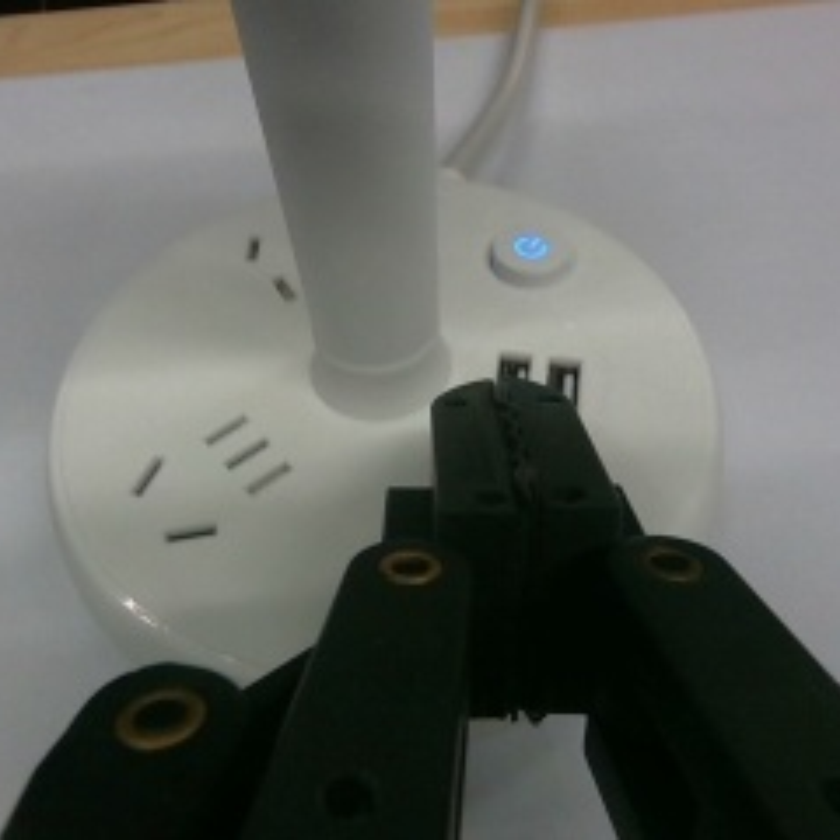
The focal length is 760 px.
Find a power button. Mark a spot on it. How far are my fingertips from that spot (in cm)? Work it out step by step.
Where the fingertips would meet: at (488, 471), depth ~ 11.4 cm
Power button: at (530, 250), depth ~ 14.8 cm
Forward = object depth - fingertip depth = 14.8 - 11.4 = 3.4 cm
Right of the fingertips ~ 1.1 cm
Down from the fingertips ~ -4.1 cm
Straight-line distance = sqrt(forward**2 + right**2 + down**2) = sqrt(3.4**2 + 1.1**2 + (-4.1)**2) = 5.4 cm
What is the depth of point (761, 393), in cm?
16.6
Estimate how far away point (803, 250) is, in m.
0.194
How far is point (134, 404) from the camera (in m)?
0.130
